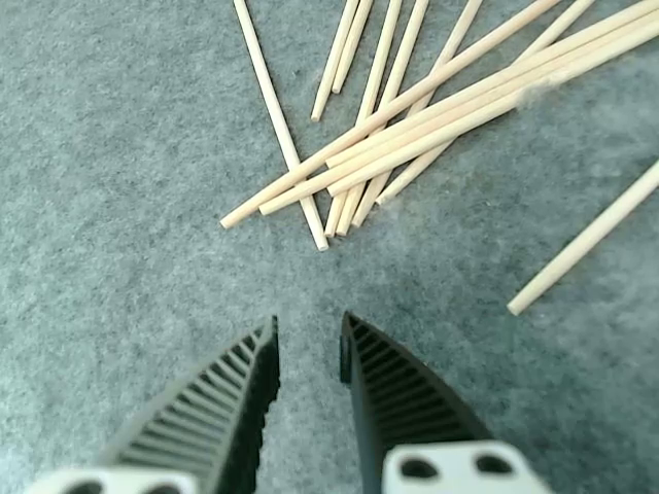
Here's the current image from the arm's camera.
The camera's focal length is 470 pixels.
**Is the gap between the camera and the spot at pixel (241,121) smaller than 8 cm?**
Nope.

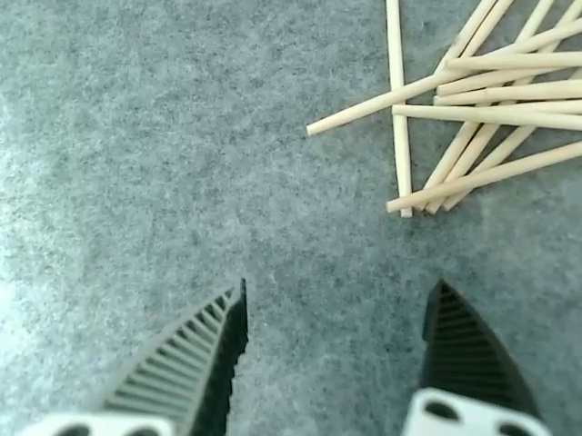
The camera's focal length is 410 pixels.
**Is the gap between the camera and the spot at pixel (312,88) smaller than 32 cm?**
Yep.

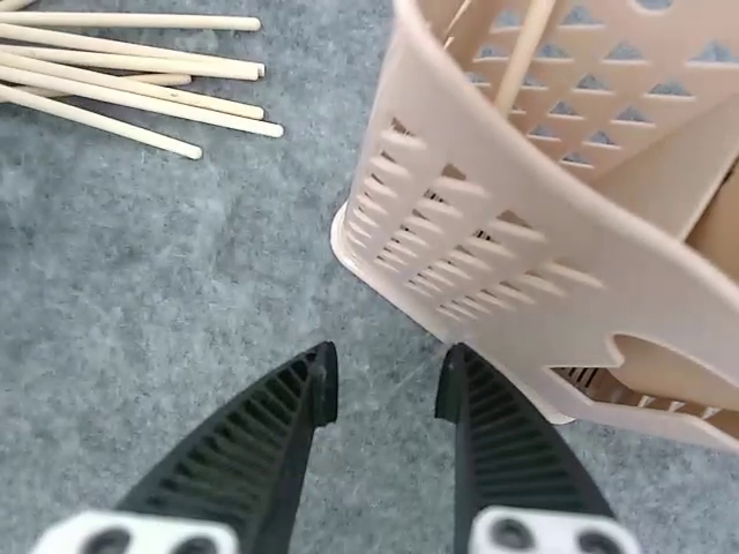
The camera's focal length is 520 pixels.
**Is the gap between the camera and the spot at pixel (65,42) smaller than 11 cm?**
Nope.

